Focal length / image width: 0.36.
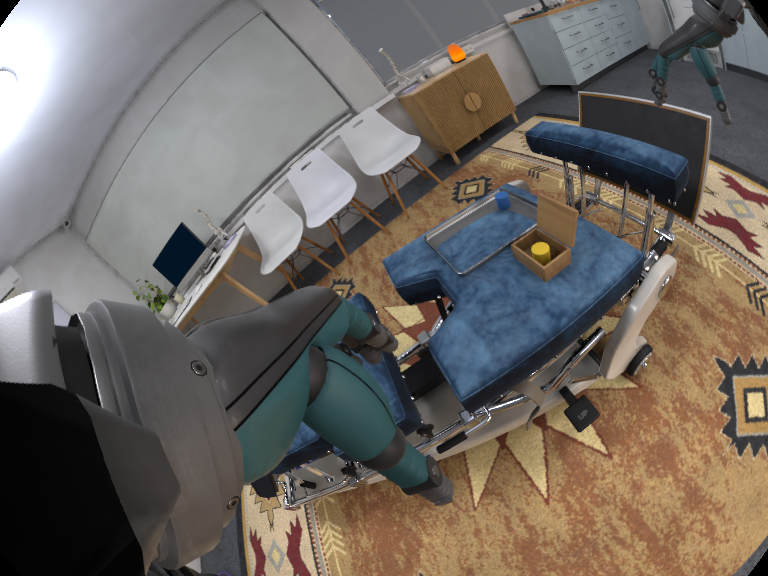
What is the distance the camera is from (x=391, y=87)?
78.66 inches

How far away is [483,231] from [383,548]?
114.7cm

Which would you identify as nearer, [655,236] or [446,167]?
[655,236]

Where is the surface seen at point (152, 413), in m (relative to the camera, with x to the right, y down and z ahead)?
(-0.036, 0.019, 0.029)

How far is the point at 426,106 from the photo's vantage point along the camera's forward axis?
1810 millimetres

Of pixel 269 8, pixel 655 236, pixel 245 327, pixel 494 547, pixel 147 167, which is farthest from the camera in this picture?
pixel 147 167

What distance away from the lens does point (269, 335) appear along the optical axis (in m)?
0.072

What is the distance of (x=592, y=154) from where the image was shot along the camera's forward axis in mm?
530

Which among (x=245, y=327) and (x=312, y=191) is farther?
(x=312, y=191)

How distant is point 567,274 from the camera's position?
0.479 m

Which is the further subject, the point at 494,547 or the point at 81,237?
the point at 81,237

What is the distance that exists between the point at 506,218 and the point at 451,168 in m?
1.741

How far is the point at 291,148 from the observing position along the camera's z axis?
6.679ft

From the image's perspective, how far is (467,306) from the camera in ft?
1.841

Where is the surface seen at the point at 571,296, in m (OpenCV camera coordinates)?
(0.355, 0.016, 0.448)

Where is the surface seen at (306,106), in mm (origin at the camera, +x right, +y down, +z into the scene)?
(-628, -1470, 1878)

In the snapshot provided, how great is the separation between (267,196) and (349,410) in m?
2.356

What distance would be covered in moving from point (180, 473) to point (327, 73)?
246.3 centimetres

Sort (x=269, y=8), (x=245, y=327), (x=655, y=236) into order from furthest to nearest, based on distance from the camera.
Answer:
1. (x=269, y=8)
2. (x=655, y=236)
3. (x=245, y=327)

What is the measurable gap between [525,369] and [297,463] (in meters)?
0.625

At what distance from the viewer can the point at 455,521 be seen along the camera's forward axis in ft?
2.230

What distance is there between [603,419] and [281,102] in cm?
269.8

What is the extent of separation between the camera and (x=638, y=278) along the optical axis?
0.447m
